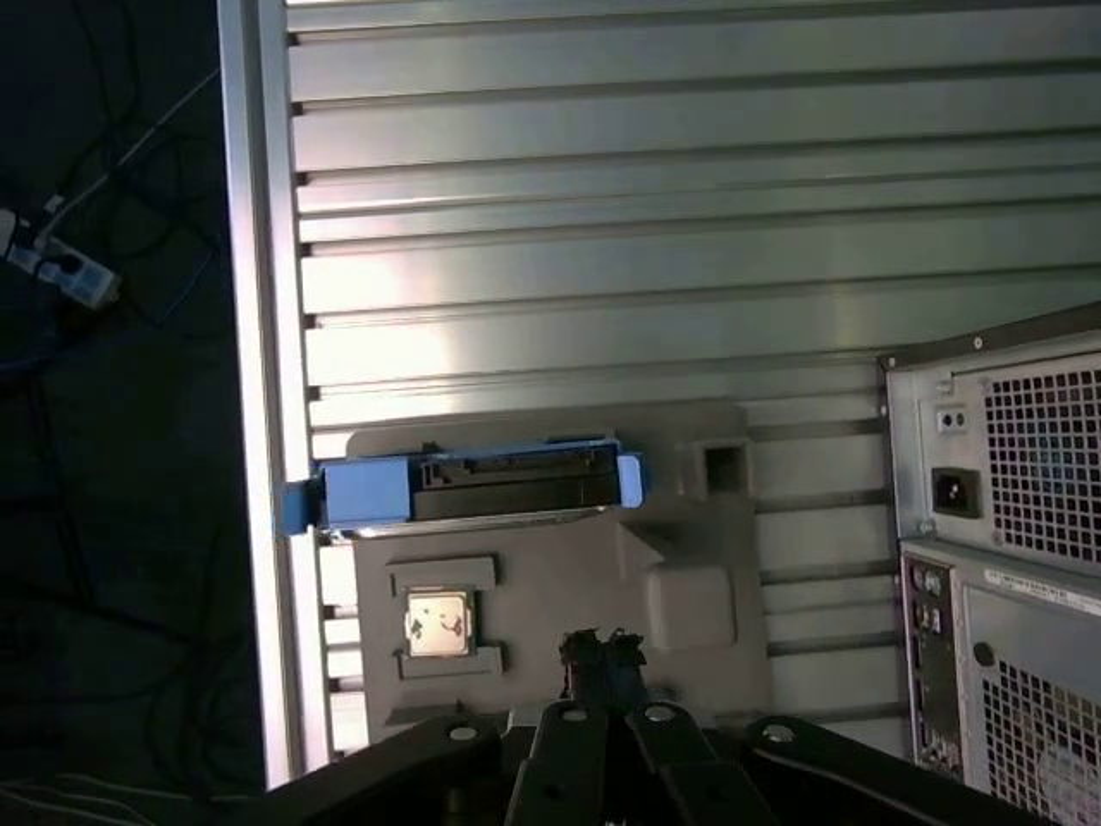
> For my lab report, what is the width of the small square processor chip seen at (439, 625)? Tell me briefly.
3.4cm or so.
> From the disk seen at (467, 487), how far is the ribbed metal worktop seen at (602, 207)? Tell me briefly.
Best guess: 22.1cm.
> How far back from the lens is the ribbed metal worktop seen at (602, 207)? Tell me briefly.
Looks like 37.9cm.
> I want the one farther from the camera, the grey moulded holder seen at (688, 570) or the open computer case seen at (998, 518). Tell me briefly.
Probably the open computer case.
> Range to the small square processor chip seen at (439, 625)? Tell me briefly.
The depth is 35.0cm.
